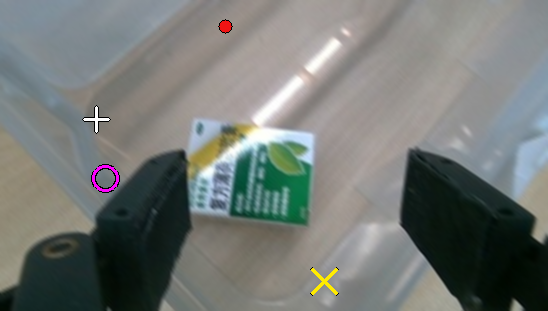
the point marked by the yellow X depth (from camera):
20.0 cm
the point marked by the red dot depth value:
23.8 cm
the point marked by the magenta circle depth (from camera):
20.3 cm
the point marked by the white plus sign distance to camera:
21.2 cm
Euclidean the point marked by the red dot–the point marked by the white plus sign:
10.5 cm
